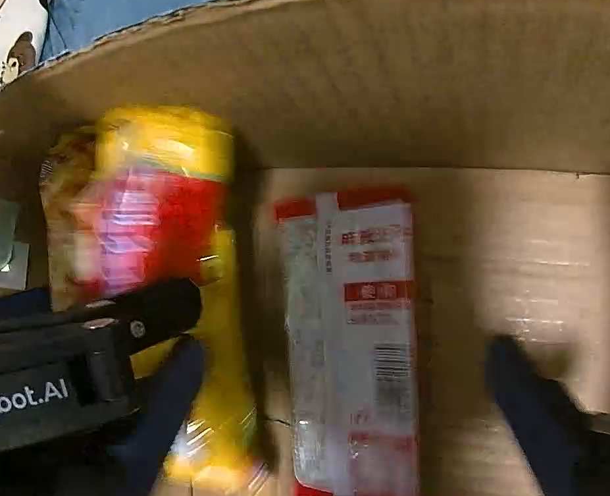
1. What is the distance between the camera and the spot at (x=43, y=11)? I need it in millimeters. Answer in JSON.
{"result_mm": 808}
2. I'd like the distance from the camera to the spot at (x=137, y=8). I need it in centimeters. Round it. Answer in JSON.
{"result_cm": 73}
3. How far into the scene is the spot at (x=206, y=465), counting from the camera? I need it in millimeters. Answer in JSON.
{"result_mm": 146}
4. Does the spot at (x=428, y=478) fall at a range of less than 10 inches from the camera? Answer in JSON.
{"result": true}
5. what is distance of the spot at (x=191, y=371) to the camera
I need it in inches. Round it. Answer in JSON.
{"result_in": 4}
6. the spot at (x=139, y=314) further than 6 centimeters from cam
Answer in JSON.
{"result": true}
